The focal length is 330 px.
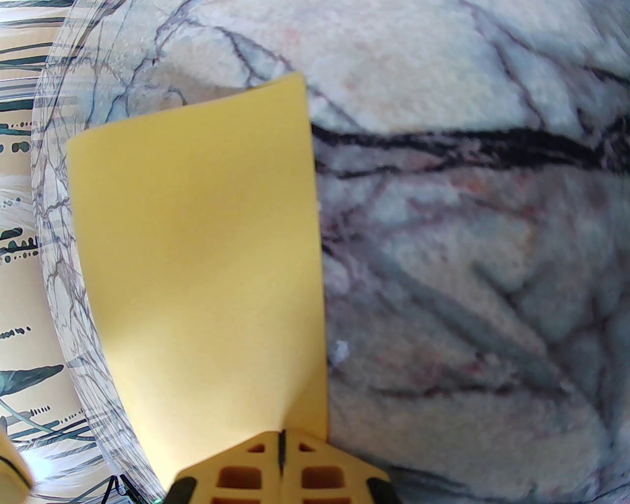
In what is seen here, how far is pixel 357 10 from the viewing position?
0.053 meters

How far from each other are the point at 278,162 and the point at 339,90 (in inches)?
0.83

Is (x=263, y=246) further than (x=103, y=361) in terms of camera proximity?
No

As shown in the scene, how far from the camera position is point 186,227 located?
0.297ft

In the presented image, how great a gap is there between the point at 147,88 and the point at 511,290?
0.442 feet

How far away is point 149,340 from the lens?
0.116m

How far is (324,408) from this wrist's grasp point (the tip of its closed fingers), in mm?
15

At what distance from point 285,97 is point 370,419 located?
7.8 centimetres

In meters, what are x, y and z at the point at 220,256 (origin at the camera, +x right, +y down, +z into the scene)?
(-0.017, 0.000, 0.086)

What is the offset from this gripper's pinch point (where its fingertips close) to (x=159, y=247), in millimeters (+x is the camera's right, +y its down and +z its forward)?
(-42, -51, 9)

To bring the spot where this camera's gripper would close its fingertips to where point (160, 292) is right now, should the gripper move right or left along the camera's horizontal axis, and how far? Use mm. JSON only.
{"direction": "left", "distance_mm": 44}

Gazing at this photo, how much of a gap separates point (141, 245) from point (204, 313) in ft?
0.109

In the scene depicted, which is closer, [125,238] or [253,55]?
[253,55]

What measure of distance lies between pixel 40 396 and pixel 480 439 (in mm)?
767

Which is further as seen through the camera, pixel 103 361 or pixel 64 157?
pixel 103 361

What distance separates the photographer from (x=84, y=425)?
0.578 metres

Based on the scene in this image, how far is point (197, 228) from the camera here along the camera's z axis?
0.088 metres

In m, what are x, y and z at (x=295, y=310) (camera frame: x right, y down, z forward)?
(0.002, 0.013, 0.078)

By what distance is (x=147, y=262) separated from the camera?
104 mm

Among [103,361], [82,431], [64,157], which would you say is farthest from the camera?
[82,431]

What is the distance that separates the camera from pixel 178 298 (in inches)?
3.91

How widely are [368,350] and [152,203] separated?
0.247ft

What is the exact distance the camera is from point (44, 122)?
0.297 m

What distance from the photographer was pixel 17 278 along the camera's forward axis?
473 millimetres

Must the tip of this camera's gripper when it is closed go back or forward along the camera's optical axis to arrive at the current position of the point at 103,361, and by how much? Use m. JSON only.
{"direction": "forward", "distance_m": 0.150}

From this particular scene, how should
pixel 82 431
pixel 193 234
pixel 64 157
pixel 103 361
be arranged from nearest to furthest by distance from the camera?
pixel 193 234 → pixel 64 157 → pixel 103 361 → pixel 82 431

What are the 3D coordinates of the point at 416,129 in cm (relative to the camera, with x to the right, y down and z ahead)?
(2.3, -2.2, 5.3)
